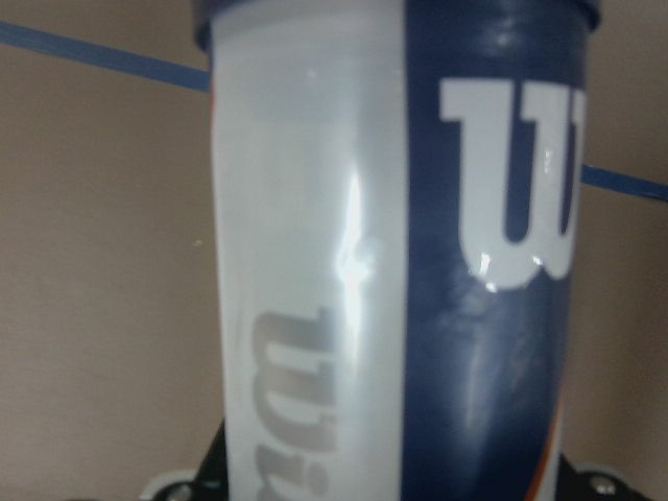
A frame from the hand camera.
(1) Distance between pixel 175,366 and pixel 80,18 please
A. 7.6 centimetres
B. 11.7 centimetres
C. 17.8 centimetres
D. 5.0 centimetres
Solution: C
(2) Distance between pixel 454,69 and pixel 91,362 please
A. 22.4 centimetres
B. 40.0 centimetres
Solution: A
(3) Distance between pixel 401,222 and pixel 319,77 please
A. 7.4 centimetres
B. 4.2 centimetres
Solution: B
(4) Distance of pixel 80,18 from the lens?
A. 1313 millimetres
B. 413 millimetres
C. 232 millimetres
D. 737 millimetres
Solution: C
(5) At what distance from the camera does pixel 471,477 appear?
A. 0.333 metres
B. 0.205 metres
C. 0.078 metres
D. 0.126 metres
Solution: D
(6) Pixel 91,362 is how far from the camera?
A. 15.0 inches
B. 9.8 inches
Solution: B
